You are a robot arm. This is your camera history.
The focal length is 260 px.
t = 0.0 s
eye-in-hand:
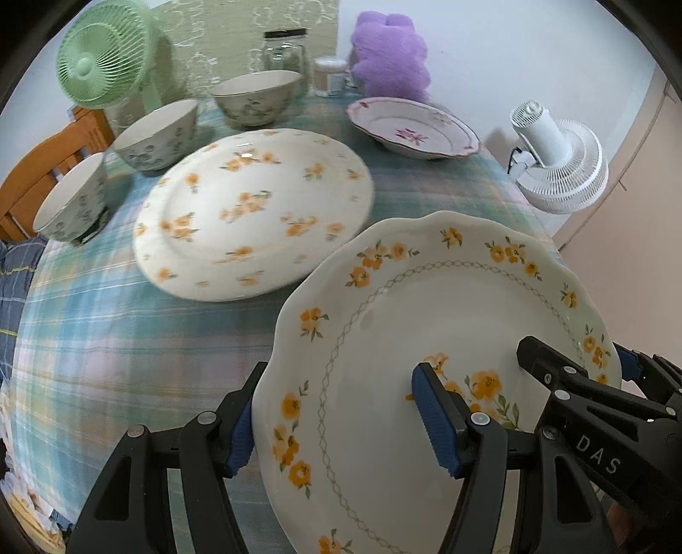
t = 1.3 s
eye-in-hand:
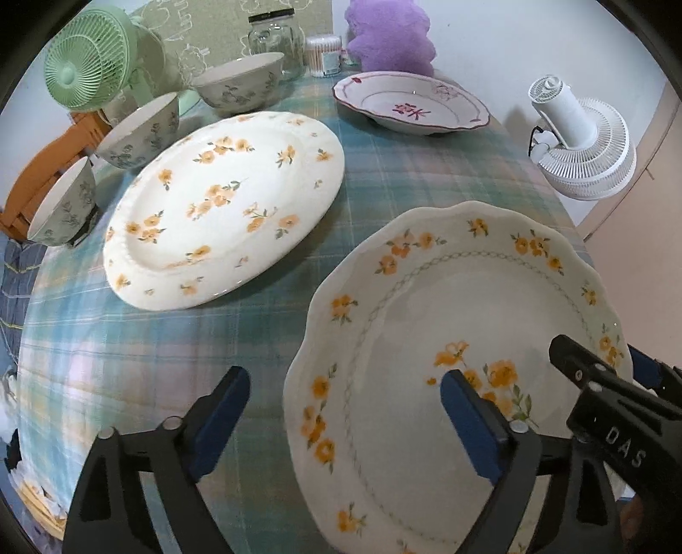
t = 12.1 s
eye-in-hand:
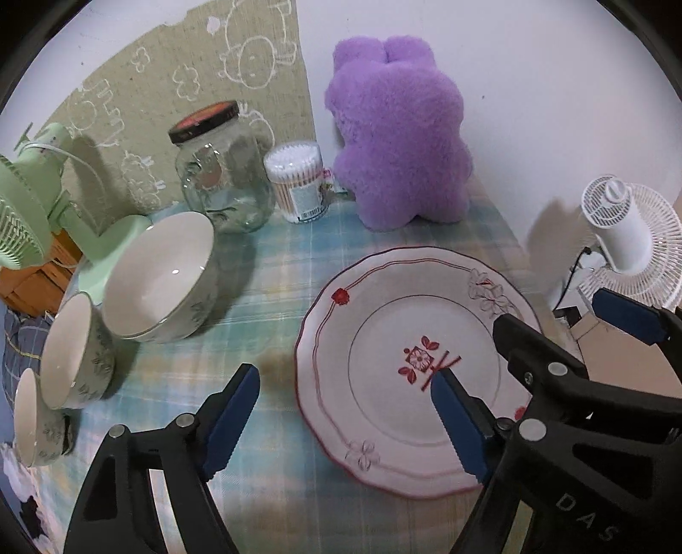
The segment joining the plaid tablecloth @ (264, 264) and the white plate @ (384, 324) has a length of one hundred twenty-eight millimetres.
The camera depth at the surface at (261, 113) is two hundred fifty-four millimetres.
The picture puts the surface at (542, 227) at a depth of four hundred thirty-eight millimetres.
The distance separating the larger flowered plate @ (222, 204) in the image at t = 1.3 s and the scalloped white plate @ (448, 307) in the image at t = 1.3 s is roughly one hundred seventy-eight millimetres.
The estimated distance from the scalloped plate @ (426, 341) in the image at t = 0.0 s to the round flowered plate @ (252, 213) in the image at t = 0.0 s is one hundred seventy-one millimetres.
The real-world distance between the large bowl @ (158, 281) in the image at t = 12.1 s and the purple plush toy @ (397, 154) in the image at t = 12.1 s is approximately two hundred forty-nine millimetres.
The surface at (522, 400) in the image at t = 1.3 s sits one hundred nineteen millimetres from the camera.
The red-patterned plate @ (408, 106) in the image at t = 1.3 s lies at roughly two hundred forty-eight millimetres from the camera.
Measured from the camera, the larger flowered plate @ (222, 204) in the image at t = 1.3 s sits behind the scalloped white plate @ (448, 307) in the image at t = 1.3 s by thirty-seven millimetres.
